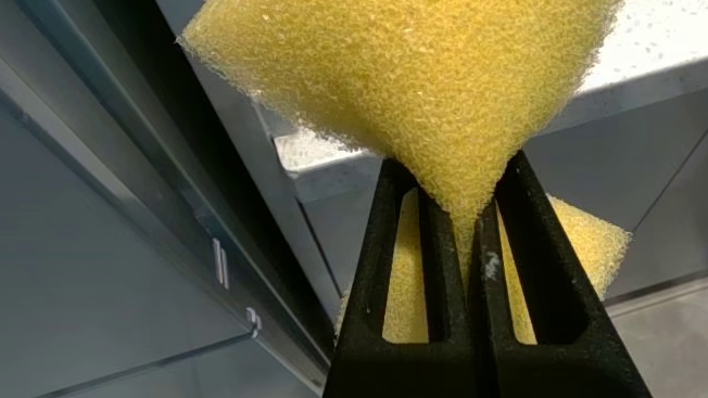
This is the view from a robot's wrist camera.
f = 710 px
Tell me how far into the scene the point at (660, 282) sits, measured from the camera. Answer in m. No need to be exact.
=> 0.98 m.
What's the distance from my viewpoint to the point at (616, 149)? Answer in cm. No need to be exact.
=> 48 cm.
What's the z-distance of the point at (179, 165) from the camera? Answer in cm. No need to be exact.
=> 29 cm.
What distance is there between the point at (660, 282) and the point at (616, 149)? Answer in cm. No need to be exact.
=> 57 cm.
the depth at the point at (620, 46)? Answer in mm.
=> 373 mm.
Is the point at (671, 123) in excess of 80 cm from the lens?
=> No.
